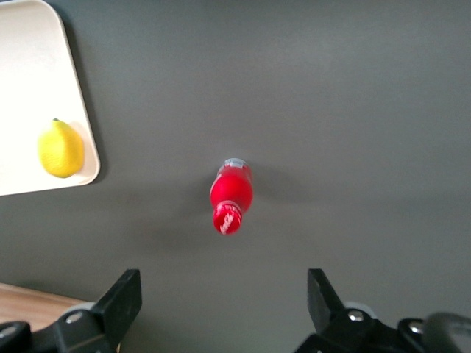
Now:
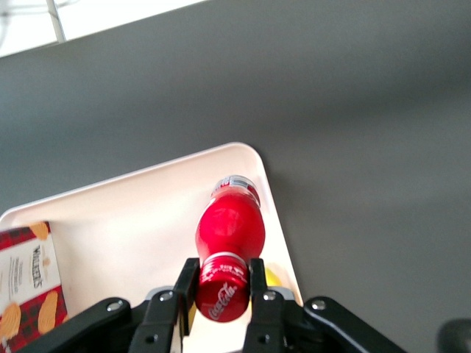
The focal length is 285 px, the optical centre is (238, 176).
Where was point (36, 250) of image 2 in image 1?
out of view
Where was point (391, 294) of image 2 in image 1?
[172, 162]
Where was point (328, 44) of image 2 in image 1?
out of view
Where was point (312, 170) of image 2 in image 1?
[109, 36]
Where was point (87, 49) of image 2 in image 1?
out of view
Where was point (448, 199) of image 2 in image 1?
[230, 83]
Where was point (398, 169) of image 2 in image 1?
[188, 47]
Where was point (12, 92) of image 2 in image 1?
out of view
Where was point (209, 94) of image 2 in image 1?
out of view
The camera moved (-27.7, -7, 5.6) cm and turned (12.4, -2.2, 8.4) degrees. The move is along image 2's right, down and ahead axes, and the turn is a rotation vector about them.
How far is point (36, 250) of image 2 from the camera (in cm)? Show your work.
Match in image 1: out of view, so can't triangulate
Depth by eye ≈ 35.7 cm
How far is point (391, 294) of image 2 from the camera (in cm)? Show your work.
Match in image 1: (172, 162)
Lens distortion: small
Without the rotation = (172, 162) rotated by (-12.4, 2.2, -8.4) degrees = (186, 233)
Disparity in x = 186 − 391 = -205 px
Pixels from centre = 186 − 238 = -52 px
Depth = (focal length × move right − pixels from centre × move ahead) ÷ disparity = (285 × (-27.7) − (-52) × 5.6) ÷ (-205) = (-7894.5 − (-291.2)) ÷ (-205) = -7603.3 ÷ (-205) = 37.1 cm
